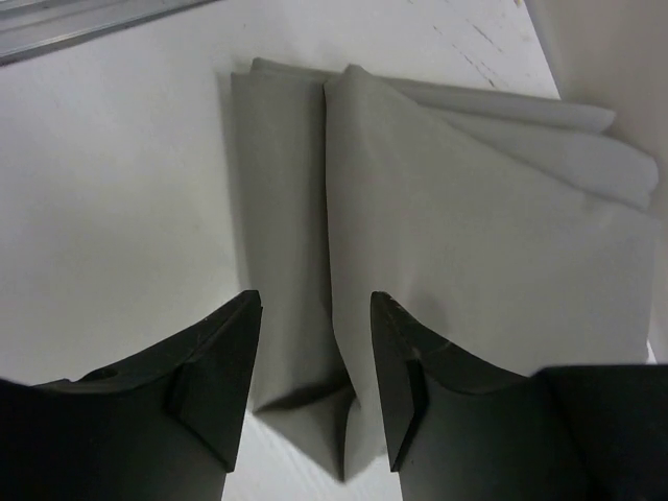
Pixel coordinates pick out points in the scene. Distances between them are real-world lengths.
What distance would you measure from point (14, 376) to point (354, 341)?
15.7cm

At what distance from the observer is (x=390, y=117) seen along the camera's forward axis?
0.26 m

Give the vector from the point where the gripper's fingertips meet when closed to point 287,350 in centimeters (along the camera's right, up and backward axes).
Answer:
(-2.3, -3.8, -8.7)

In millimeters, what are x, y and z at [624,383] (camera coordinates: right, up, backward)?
(24, -11, -34)

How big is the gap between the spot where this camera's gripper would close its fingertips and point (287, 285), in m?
0.10

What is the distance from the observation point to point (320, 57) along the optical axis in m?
0.26

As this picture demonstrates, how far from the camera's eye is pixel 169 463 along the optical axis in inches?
2.71

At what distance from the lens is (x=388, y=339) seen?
112mm

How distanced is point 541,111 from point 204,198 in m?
0.29

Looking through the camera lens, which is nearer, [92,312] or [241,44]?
[92,312]

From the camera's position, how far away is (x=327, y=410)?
0.22 m

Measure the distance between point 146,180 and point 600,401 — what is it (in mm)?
218

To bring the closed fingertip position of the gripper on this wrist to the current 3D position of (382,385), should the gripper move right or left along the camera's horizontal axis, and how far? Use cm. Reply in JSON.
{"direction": "right", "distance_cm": 2.0}

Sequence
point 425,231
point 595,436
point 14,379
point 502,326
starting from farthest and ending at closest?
point 502,326
point 425,231
point 14,379
point 595,436

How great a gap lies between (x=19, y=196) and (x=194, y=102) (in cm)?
9.6

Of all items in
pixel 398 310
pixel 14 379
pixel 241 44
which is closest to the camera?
pixel 398 310

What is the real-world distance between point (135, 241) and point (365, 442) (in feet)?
0.50

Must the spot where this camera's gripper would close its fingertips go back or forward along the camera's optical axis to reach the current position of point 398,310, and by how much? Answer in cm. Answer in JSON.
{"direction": "back", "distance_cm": 2.7}

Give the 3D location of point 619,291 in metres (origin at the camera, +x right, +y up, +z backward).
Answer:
(0.262, -0.033, -0.374)

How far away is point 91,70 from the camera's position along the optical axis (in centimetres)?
19.9

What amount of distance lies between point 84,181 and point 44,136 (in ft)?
0.08

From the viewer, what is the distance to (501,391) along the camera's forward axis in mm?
43

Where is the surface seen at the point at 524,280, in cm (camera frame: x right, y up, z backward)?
(15.0, -1.9, -32.6)

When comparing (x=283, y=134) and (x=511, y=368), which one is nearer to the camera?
(x=283, y=134)

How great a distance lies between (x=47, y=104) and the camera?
0.621 feet

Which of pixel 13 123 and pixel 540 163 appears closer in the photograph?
pixel 13 123

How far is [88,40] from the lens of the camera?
0.653 feet
